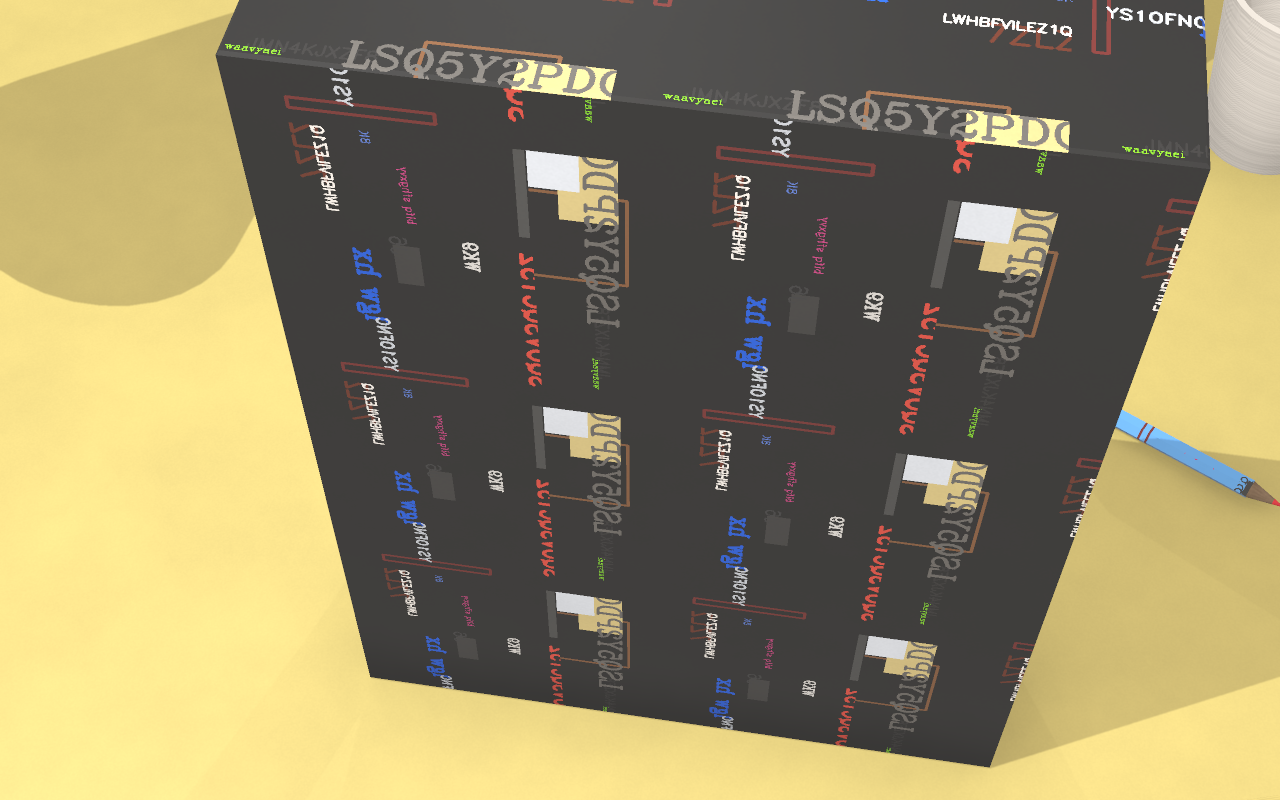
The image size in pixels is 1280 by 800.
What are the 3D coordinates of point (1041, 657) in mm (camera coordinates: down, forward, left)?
(90, 633, -140)

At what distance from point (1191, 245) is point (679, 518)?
0.332 metres

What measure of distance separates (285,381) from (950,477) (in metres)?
0.317

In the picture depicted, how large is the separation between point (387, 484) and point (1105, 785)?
26.4cm

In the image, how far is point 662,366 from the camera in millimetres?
459

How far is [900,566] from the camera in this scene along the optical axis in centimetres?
51.6

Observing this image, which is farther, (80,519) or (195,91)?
(195,91)

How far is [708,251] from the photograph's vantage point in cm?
42.1

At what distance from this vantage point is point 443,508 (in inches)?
20.88

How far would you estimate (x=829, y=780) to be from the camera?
23.84 inches

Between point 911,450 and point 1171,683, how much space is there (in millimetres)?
212

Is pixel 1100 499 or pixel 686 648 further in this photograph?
pixel 1100 499

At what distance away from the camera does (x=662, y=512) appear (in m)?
0.513

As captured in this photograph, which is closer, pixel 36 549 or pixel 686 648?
pixel 686 648

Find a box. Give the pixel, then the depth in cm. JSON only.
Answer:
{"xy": [718, 333], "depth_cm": 44.4}

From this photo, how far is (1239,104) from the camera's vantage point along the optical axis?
0.745 metres

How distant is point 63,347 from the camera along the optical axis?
0.714m

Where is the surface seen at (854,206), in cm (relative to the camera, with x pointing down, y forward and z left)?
(-4.3, 40.1, -4.8)
